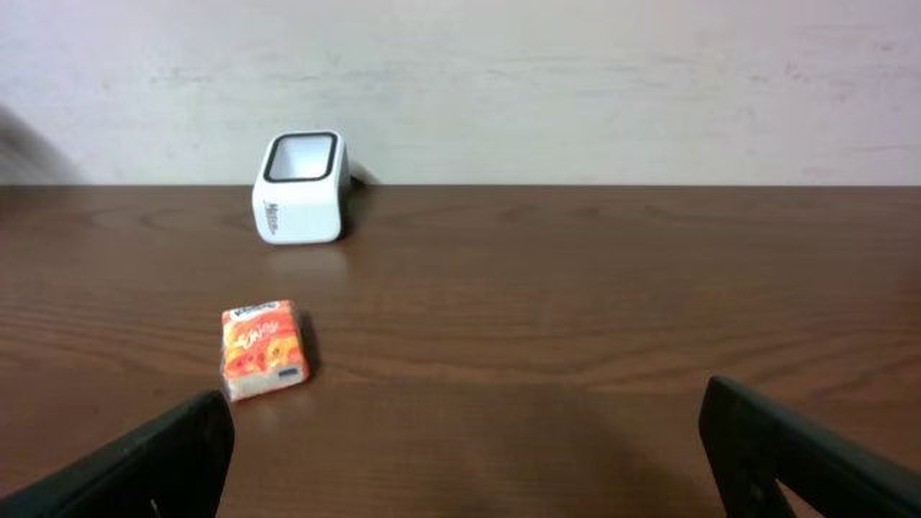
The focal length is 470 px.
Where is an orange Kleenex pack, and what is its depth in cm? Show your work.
Location: (264, 366)
Endpoints: (224, 357), (300, 340)
Apparent size = √((300 - 224)² + (357 - 340)²) = 78 px
True size ≈ 5.0 cm
Depth = focal length · true size / apparent size = 470 · 5.0 / 78 = 30.1 cm
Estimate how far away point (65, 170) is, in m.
0.654
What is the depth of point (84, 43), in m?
0.559
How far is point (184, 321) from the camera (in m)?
0.391
